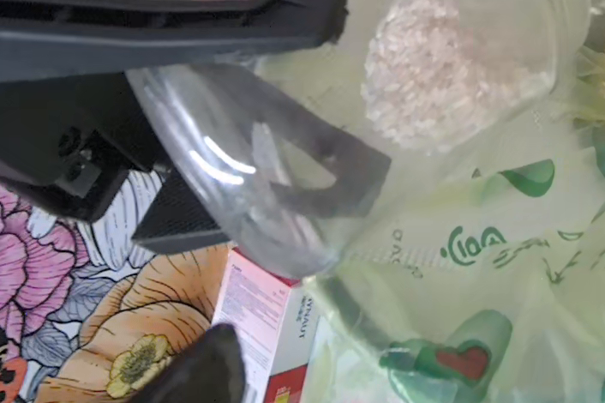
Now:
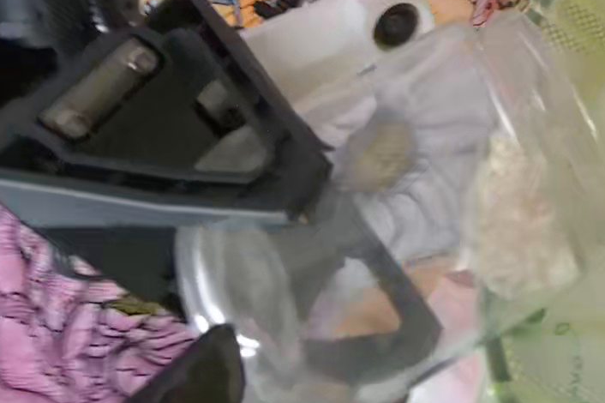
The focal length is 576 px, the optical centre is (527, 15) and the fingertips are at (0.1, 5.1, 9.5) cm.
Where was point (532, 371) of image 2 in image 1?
[359, 252]
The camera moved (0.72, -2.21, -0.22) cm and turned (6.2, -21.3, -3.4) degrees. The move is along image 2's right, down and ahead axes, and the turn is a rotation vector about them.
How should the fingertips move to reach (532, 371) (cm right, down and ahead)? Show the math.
Same point in image 1: (359, 252)
Lens distortion: small, but non-square pixels can throw off triangulation
Estimated depth ≈ 22.6 cm
Right of the camera ≈ 0.2 cm
Down from the camera ≈ 13.0 cm
From the fingertips = (right, down, depth) − fingertips = (0.2, 13.0, 22.6) − (0.1, 5.1, 9.5) = (0.1, 7.9, 13.1) cm
Is that point where the fingertips would close? no
